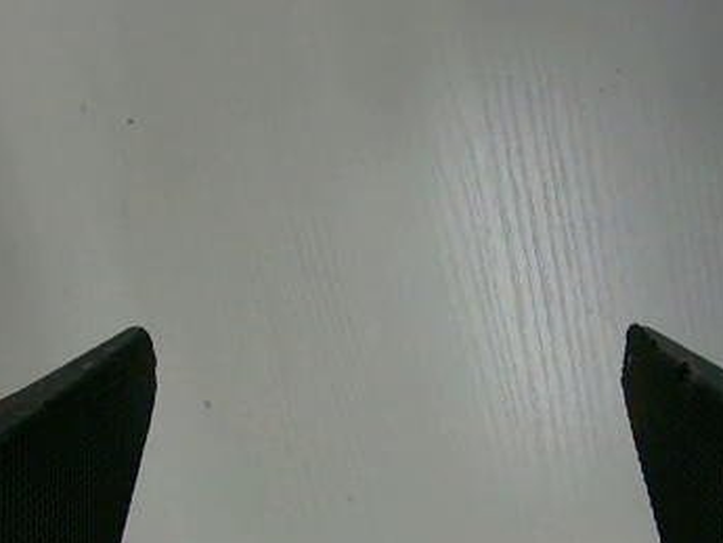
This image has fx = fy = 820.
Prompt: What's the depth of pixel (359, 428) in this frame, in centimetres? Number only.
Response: 35.6

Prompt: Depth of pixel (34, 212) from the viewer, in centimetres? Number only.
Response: 41.8

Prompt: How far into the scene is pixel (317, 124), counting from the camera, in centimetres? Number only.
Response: 32.3

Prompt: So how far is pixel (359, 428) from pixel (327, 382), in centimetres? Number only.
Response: 2.4

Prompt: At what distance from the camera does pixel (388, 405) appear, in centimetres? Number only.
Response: 34.5

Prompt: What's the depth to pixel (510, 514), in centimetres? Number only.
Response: 33.1

